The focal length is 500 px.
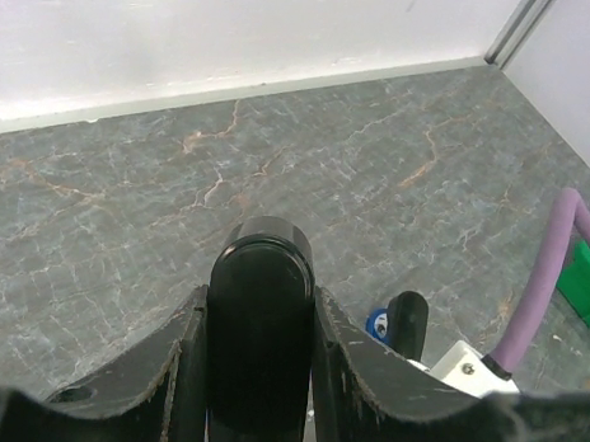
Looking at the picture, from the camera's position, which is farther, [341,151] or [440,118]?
[440,118]

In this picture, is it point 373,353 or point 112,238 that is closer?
point 373,353

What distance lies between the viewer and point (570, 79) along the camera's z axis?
719 millimetres

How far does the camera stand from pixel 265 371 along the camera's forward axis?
12.7cm

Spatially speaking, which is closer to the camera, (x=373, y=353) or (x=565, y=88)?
(x=373, y=353)

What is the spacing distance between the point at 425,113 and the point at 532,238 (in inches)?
8.02

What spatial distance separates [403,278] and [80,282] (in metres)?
0.297

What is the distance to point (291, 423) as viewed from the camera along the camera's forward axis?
0.131 meters

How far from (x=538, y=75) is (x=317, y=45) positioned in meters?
0.363

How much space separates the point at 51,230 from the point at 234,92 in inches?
10.55

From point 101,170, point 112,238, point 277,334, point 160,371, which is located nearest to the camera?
point 160,371

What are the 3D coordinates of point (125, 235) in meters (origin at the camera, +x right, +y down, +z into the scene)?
(-0.153, 0.013, 0.440)

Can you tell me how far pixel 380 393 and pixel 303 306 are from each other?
0.047 meters

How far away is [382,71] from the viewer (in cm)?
68.3

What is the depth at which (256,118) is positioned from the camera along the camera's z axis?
56.9 cm

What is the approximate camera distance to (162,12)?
48.5 cm

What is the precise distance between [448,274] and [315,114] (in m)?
0.240

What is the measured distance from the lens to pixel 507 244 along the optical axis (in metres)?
0.555

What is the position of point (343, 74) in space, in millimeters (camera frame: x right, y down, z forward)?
(63, -191, 659)

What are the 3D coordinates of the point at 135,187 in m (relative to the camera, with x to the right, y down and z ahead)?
(-0.154, -0.032, 0.473)

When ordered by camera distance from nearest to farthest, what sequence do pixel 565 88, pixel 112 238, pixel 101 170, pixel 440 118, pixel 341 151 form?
pixel 112 238
pixel 101 170
pixel 341 151
pixel 440 118
pixel 565 88

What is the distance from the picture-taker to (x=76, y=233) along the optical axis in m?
0.429

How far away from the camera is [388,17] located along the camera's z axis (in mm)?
633
